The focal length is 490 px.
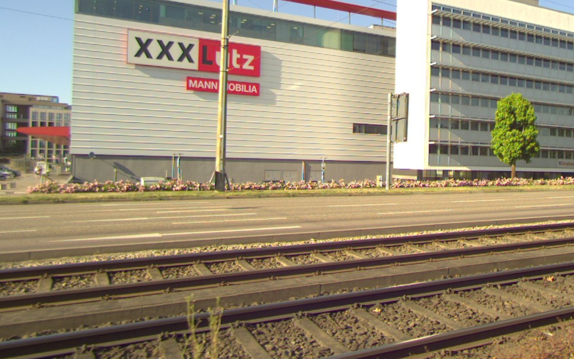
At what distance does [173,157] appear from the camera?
70.3 metres

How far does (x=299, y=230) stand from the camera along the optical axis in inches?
397

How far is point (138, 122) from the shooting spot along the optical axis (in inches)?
2689

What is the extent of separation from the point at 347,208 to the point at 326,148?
63.6 metres

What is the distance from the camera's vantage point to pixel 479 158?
224 ft

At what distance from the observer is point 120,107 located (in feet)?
221

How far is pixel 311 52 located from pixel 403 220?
68.3 m

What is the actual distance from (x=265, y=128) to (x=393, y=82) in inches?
792

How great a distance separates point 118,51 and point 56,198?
50.2m

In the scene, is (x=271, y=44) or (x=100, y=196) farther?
(x=271, y=44)

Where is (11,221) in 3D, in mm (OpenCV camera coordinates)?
(-6437, 928, 12650)

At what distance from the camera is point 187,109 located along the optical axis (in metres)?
70.4

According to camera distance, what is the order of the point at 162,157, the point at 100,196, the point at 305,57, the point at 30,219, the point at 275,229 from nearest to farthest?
the point at 275,229
the point at 30,219
the point at 100,196
the point at 162,157
the point at 305,57

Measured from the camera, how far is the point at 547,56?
72336mm

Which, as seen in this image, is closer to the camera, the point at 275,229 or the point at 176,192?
the point at 275,229

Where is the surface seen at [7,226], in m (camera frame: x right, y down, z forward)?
(-5.96, 0.95, 11.55)

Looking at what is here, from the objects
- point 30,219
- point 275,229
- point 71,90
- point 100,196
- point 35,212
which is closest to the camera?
point 275,229

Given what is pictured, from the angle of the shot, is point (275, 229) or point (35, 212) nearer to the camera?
point (275, 229)

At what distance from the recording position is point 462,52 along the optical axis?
66.4 m

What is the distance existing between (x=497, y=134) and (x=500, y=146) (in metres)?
0.92

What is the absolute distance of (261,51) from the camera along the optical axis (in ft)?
242

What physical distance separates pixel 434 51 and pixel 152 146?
40167mm

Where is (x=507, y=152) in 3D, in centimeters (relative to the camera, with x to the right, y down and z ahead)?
(1746, -197, 3724)
